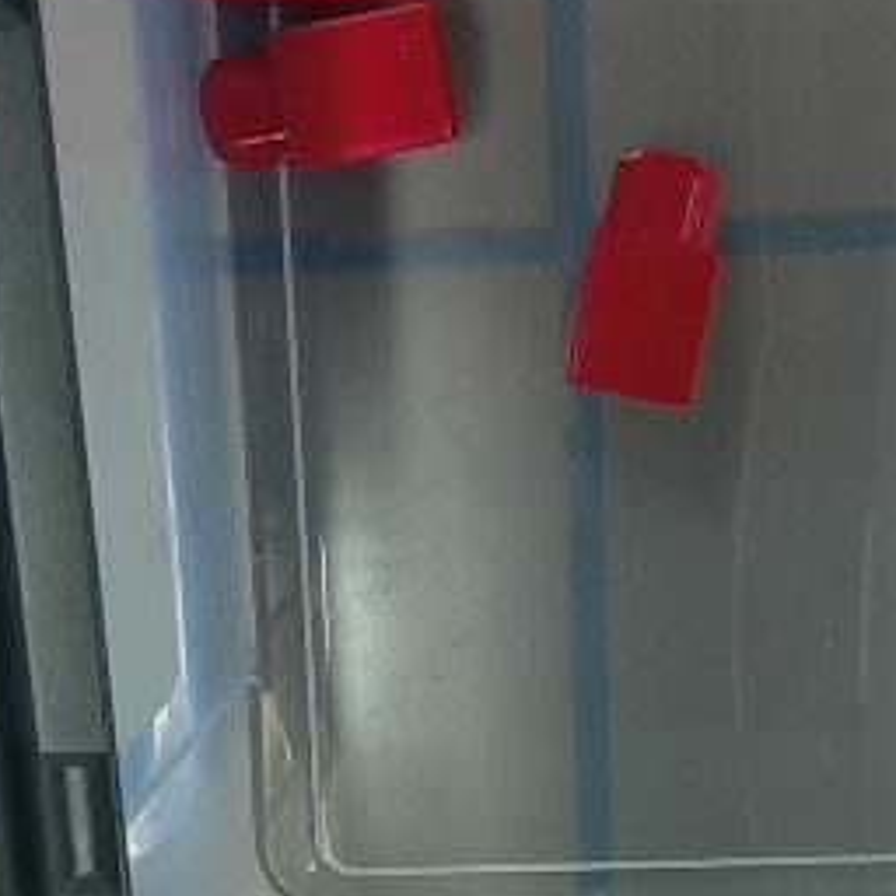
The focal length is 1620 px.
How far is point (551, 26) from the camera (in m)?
0.397
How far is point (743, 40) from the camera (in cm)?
39.8
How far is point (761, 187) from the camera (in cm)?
40.8
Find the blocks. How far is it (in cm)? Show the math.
Pixel: (652, 267)
Edge pixels: (628, 395), (677, 152)
Size in pixels = sqrt((677 - 628)^2 + (395 - 152)^2) = 248 px
Real size ≈ 5.8 cm
Distance from the camera = focal length * real size / size in pixels = 1620 * 5.8 / 248 = 37.9 cm
